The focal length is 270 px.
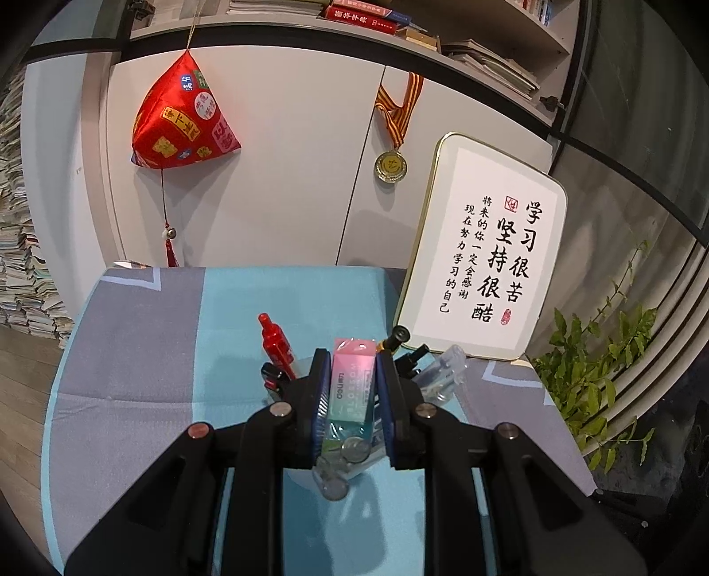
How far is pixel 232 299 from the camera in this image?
29.0cm

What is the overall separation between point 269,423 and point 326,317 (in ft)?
0.771

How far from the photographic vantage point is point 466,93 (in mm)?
427

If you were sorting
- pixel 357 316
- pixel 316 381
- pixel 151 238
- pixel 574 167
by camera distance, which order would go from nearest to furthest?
pixel 316 381 → pixel 357 316 → pixel 151 238 → pixel 574 167

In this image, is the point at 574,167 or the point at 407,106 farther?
the point at 574,167

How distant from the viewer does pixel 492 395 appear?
265 millimetres

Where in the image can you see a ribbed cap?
(275, 339)

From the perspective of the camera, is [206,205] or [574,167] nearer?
[206,205]

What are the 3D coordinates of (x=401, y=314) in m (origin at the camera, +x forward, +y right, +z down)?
(0.282, 0.048, 0.026)

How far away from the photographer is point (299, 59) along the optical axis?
321 mm

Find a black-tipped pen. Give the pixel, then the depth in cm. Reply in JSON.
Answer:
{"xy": [396, 336], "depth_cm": 12.5}

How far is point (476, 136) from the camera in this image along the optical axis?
48.2 centimetres

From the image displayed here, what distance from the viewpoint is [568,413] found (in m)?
0.459

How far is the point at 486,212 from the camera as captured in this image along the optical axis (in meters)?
0.259

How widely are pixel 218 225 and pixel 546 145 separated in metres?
0.826

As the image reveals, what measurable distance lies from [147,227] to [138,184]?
9.9cm

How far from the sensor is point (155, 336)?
0.221 meters

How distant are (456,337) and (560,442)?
20.2cm

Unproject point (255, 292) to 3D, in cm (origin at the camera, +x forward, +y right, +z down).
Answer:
(30.7, -11.9, 0.4)
